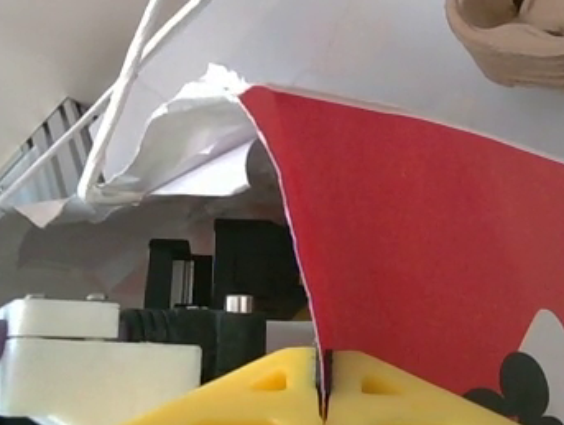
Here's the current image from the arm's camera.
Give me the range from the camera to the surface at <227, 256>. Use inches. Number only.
6.5
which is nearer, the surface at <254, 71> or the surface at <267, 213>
surface at <267, 213>
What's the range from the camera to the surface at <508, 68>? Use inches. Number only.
14.1
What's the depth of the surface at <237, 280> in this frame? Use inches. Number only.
6.5
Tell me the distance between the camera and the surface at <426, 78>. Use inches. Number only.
18.7
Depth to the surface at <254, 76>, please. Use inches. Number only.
23.6
